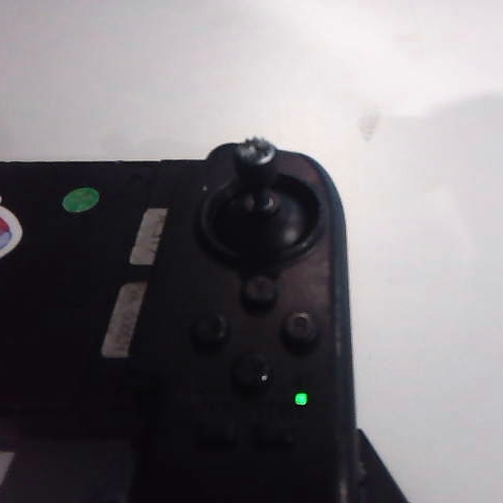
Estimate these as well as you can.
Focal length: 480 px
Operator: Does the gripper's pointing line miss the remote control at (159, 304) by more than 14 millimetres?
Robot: yes
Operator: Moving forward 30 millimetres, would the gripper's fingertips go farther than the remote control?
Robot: yes
